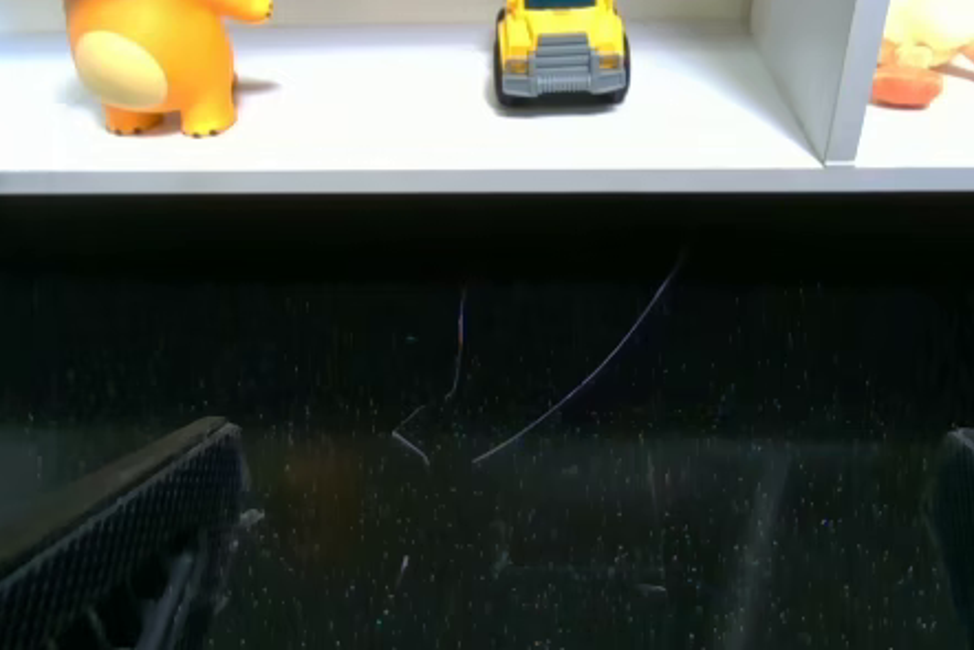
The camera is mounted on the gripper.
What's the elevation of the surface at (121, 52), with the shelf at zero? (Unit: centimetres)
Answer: 4.5
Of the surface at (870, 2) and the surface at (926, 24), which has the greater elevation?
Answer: surface at (870, 2)
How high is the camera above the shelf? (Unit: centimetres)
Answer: 14.1
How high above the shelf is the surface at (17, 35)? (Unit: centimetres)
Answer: 0.0
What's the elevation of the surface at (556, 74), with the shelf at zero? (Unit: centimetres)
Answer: 2.0
